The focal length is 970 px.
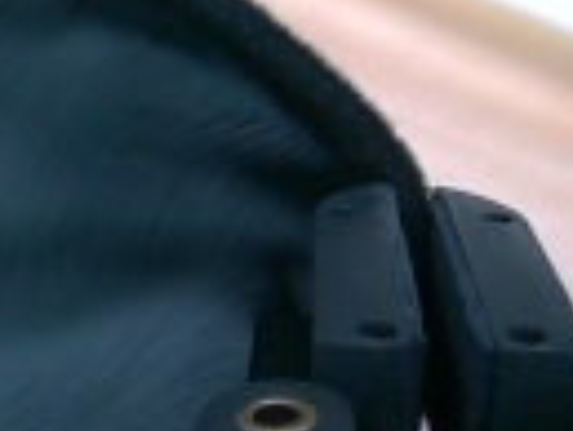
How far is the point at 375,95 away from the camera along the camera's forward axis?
208 millimetres

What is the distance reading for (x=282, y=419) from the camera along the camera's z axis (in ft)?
0.247

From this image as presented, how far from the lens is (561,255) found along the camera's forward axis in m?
0.184

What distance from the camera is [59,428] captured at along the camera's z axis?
0.146 metres

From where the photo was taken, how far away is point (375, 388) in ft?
0.264

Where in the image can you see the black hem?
[282,73]

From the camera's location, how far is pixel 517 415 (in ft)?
0.258

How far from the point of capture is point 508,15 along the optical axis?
0.711 ft

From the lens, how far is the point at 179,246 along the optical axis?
0.554 feet
